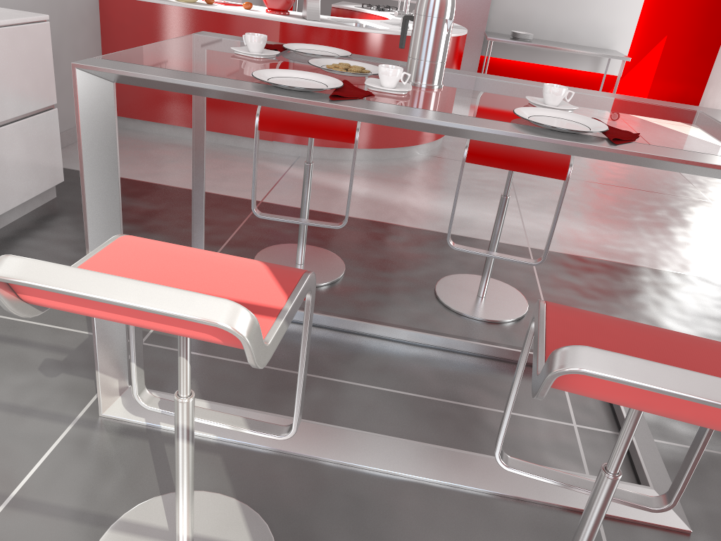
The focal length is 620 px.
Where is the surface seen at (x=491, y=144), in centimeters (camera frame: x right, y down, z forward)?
(49, -48, 235)

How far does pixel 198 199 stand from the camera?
7.39 ft

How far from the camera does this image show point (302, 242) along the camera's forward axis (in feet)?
9.15

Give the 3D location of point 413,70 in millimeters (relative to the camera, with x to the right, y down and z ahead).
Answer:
(141, -530, 1651)

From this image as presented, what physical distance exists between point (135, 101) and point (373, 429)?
3289 mm

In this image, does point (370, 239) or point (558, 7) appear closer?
point (370, 239)

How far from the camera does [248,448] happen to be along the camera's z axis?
179 cm

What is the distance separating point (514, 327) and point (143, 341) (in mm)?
1455

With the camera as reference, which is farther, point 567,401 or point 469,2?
point 469,2

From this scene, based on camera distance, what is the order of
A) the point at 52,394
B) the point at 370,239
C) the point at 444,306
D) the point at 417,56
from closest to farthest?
the point at 417,56, the point at 52,394, the point at 444,306, the point at 370,239

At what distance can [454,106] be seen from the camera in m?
1.49

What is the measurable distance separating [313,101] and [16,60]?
1952 mm

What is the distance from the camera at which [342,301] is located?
2.61 meters

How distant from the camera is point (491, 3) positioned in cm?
735

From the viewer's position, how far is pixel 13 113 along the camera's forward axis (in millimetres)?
2683

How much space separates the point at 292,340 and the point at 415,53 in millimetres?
1136

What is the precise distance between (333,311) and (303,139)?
2.04m

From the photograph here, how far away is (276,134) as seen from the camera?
4250 millimetres

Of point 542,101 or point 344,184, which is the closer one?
point 542,101

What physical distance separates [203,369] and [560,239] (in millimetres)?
2282

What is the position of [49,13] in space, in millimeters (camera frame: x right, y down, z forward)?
(-1771, -1462, 3557)

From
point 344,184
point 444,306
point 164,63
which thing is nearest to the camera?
point 164,63

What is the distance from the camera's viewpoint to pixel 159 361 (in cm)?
210
